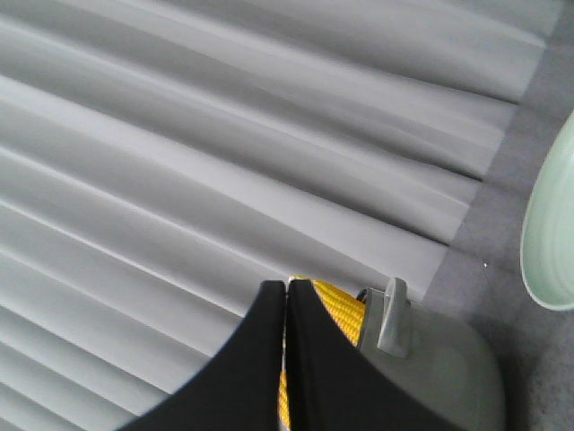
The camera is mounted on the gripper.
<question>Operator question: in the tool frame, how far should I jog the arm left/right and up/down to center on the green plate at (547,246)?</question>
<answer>22.5 cm right / 10.3 cm down</answer>
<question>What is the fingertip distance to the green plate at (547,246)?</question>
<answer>About 34.5 cm</answer>
